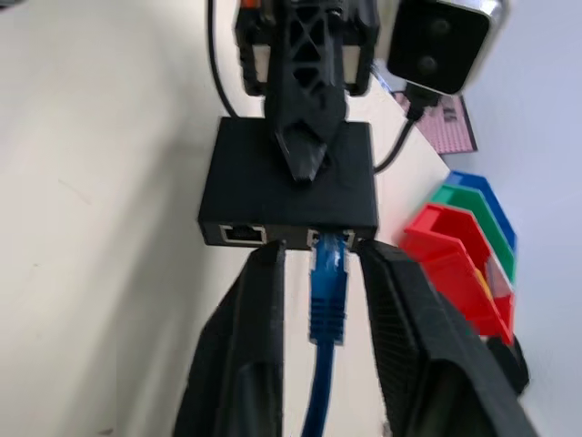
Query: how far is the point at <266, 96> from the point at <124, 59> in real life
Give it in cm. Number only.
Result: 17.8
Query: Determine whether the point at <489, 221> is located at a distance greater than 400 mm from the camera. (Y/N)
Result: Y.
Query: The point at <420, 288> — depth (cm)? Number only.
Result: 7.1
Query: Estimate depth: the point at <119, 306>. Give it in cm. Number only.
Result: 18.8
